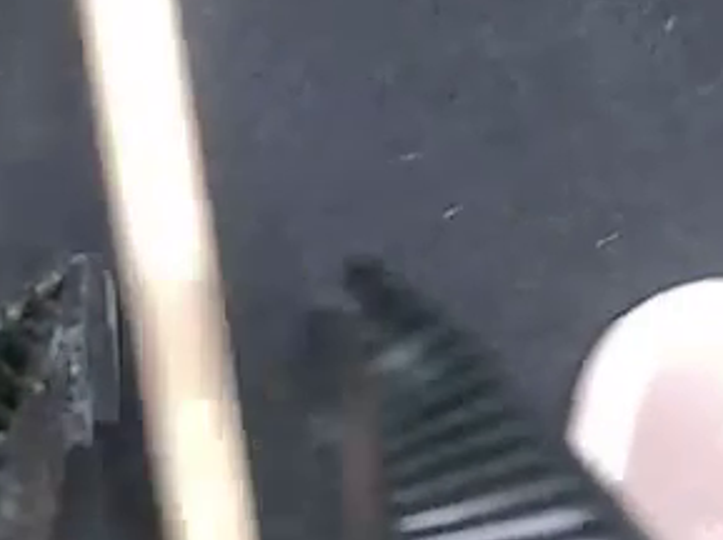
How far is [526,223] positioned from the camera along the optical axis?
0.172 m

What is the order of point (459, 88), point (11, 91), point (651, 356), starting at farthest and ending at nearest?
point (651, 356), point (459, 88), point (11, 91)

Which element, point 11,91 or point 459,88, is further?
point 459,88

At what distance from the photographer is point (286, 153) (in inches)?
5.97

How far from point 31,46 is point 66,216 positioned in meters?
0.023

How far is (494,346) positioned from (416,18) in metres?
0.053

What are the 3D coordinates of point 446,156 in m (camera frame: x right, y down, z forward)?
(0.012, -0.016, 0.162)

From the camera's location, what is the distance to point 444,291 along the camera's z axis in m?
0.170

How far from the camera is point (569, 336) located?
182mm

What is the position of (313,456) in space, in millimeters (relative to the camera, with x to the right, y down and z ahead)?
(-7, 27, 171)

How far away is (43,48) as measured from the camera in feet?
0.437

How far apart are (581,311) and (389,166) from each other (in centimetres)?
4.2

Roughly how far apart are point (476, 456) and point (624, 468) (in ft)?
0.301

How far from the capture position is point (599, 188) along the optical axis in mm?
175

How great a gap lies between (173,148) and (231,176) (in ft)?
0.033

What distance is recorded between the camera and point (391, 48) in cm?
15.3

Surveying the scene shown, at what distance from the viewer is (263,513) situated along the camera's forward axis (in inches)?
6.73

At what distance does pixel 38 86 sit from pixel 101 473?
0.055 m

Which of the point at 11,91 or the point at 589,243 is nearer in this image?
the point at 11,91

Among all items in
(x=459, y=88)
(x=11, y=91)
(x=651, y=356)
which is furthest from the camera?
(x=651, y=356)

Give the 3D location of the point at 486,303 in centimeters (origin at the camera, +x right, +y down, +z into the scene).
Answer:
(1.8, 0.5, 17.4)

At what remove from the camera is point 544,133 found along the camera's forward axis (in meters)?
0.167
